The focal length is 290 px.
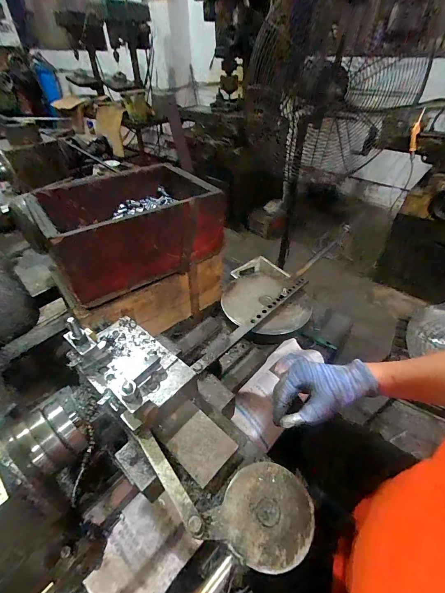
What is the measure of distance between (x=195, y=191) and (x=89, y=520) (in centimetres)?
70.4

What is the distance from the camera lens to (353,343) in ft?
4.626

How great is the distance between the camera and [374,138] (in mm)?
1688

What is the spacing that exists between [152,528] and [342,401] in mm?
349

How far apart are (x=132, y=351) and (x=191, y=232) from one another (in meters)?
0.290

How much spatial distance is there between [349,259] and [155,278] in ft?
5.887

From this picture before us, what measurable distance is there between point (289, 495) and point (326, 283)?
74.20 inches

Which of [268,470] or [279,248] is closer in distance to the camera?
[268,470]

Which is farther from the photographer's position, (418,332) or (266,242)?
(266,242)

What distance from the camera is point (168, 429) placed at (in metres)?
0.412

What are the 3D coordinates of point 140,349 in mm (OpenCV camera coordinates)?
(-129, 84, 464)

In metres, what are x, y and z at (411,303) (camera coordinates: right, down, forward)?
(1.217, 0.046, 1.893)

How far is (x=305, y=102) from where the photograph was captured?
114.0cm

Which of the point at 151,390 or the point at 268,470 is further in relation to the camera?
the point at 151,390

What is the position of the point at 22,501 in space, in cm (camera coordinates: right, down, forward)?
(-17.9, 18.3, 26.3)

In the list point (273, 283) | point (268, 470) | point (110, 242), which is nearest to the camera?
point (268, 470)

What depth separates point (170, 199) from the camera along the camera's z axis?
749 millimetres

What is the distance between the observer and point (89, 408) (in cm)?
45.0

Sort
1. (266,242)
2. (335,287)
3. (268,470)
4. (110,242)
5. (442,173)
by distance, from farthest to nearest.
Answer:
1. (266,242)
2. (335,287)
3. (442,173)
4. (110,242)
5. (268,470)

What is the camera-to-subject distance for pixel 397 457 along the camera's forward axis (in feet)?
1.801

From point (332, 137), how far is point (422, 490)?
173.2 cm

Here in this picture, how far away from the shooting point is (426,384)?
37.6 cm

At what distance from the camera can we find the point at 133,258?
1.925ft
